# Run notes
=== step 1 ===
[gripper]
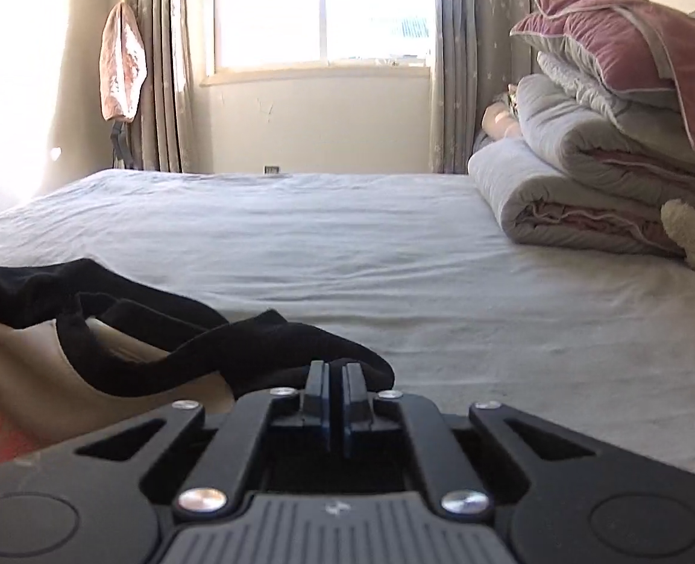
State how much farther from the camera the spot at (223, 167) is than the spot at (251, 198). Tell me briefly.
by 140.7 cm
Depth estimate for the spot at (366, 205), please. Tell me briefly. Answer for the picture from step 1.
Somewhere near 102.1 cm.
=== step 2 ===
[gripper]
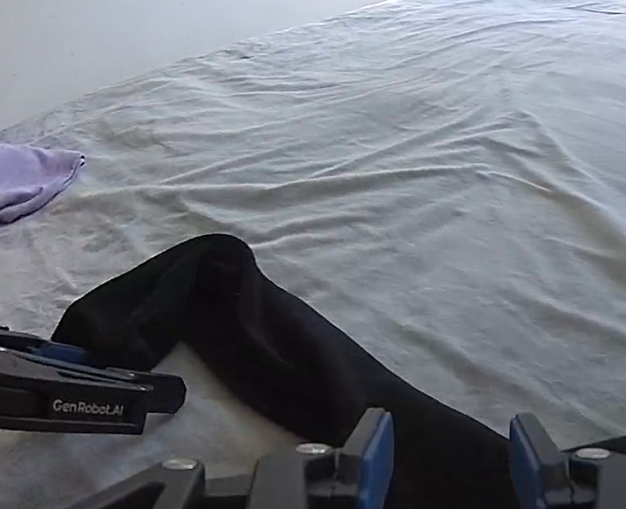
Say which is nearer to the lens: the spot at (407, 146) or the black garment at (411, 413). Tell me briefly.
The black garment at (411, 413), I think.
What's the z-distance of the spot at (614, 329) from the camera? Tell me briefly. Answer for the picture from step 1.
Estimated at 44.4 cm.
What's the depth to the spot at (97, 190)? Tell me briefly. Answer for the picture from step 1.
Looks like 132.3 cm.
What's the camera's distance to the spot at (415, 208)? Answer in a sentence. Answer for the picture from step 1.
It's about 100.6 cm away.
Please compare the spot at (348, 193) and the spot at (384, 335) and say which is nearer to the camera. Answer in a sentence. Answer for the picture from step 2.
The nearer one is the spot at (384, 335).
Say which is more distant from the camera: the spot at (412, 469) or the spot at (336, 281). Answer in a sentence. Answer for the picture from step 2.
The spot at (336, 281) is more distant.
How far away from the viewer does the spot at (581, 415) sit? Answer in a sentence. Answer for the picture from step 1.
That's 32.1 cm.
